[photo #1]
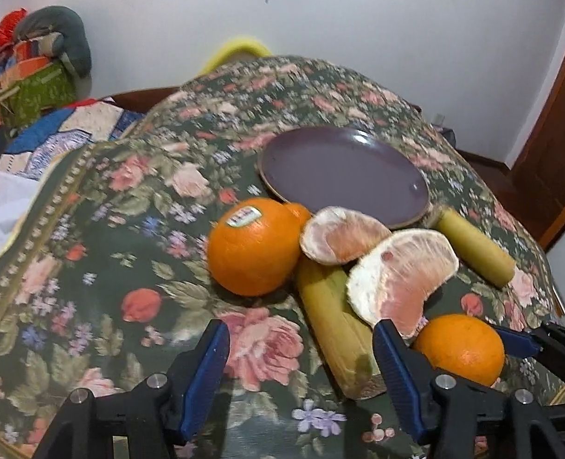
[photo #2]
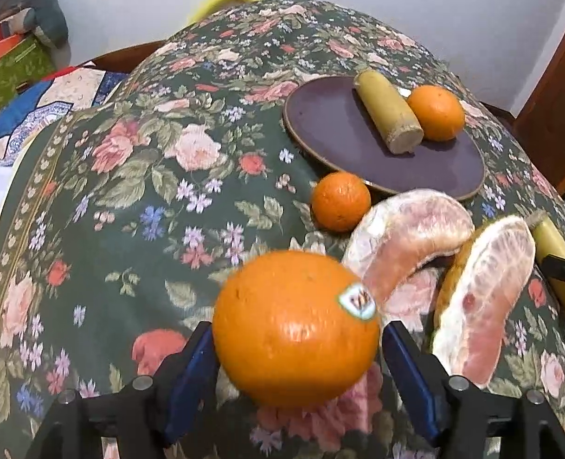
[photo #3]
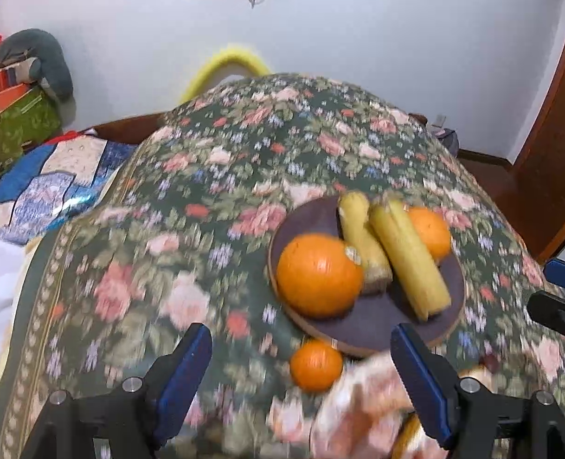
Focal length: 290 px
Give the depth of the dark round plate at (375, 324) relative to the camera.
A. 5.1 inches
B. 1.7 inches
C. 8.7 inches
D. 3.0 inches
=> C. 8.7 inches
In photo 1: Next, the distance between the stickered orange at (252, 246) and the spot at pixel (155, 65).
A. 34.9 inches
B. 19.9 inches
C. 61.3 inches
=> C. 61.3 inches
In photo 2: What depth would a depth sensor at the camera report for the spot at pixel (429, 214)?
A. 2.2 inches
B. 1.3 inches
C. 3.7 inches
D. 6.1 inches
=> D. 6.1 inches
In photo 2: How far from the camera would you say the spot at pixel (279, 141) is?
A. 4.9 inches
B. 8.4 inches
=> B. 8.4 inches
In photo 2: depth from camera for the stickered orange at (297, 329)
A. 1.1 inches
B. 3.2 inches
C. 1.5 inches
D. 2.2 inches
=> B. 3.2 inches
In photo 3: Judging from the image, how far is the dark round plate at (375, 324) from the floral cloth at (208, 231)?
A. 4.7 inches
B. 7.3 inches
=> B. 7.3 inches
